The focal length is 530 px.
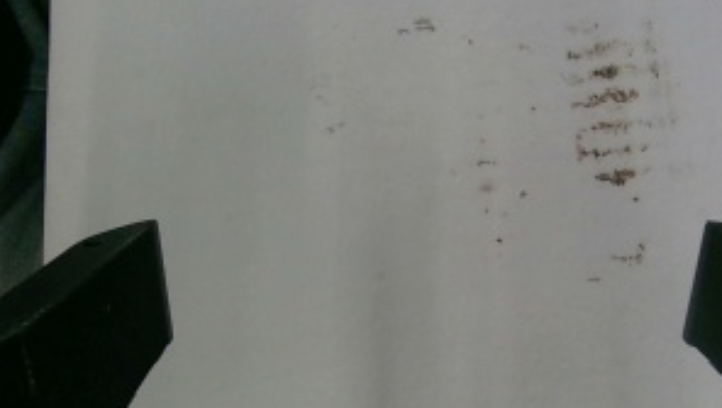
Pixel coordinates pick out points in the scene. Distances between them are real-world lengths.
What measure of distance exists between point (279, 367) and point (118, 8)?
168 mm

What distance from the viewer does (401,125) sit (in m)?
0.223

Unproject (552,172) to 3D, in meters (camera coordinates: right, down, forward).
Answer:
(0.080, -0.013, 0.219)

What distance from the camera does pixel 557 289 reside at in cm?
21.3

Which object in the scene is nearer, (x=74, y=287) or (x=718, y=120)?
(x=74, y=287)

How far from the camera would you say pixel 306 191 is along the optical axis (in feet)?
0.725

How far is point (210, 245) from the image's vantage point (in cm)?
21.9

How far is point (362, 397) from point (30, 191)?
0.814 feet

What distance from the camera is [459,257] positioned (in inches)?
8.49

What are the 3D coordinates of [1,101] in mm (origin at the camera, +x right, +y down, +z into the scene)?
(-213, -61, 319)

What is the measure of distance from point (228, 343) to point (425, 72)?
0.455 ft

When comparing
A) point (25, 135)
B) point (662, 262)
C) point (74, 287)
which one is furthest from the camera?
point (25, 135)

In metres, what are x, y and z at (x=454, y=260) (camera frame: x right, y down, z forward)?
(0.038, 0.023, 0.216)

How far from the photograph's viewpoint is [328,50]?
228mm

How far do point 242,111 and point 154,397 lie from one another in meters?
0.121

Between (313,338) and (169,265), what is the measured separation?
0.066m

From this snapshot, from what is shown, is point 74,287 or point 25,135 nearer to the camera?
point 74,287

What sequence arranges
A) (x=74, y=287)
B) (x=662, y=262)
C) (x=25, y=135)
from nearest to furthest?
(x=74, y=287)
(x=662, y=262)
(x=25, y=135)

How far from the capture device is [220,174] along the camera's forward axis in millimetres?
223

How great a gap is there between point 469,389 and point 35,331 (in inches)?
6.91

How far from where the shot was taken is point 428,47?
0.746ft

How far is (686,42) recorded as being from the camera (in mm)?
225
